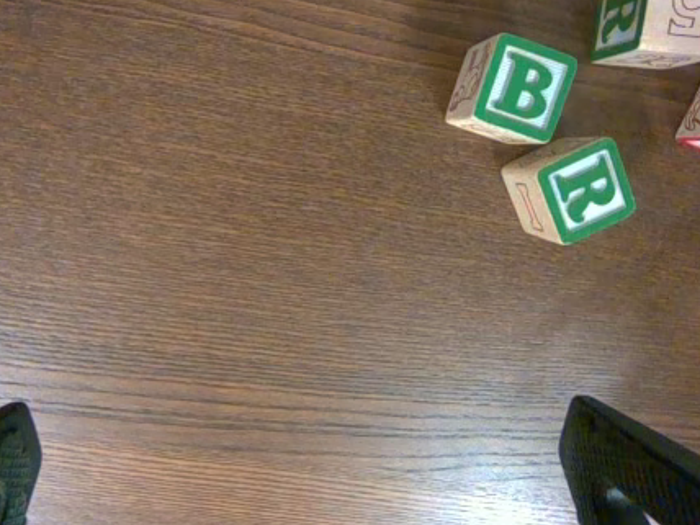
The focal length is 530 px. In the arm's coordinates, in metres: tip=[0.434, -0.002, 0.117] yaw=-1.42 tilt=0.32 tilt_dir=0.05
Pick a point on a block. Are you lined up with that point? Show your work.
Block: at (668, 2)
Spot straight below the gripper: (293, 281)
Gap right in the image ≈ 0.125 m
Gap up in the image ≈ 0.103 m
Image right, in the arm's axes = (cos(yaw), sin(yaw)) = (cos(-1.42), sin(-1.42)) = (0.150, -0.989)
Image up, in the arm's axes = (-sin(yaw), cos(yaw)) = (0.989, 0.150)
Move = gap right × image right + gap up × image up = 0.125 × (0.150, -0.989) + 0.103 × (0.989, 0.150) = (0.121, -0.108) m
Target = tip + move = (0.434, -0.002) + (0.121, -0.108) = (0.555, -0.110) m
Distance to move = √(0.121² + (-0.108)²) = 0.162 m
Lined up (within 0.02 m)? 0.162 ≥ 0.02, so no
